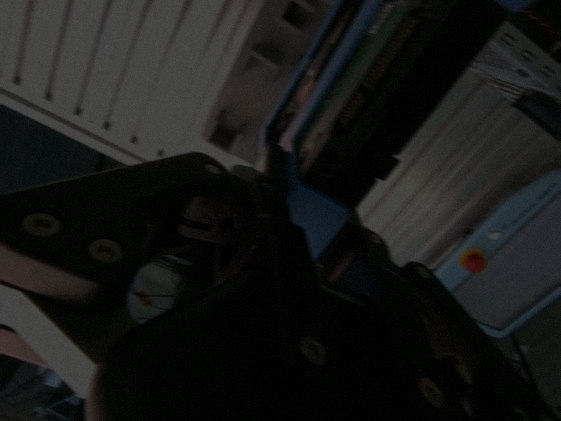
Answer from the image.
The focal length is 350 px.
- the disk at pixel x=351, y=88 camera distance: 123 mm.
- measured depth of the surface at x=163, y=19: 407 mm.
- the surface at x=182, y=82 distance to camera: 444 mm.
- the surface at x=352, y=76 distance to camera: 126 mm.
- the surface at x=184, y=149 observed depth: 492 mm.
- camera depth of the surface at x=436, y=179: 508 mm.
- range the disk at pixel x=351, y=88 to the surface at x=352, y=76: 7 mm.
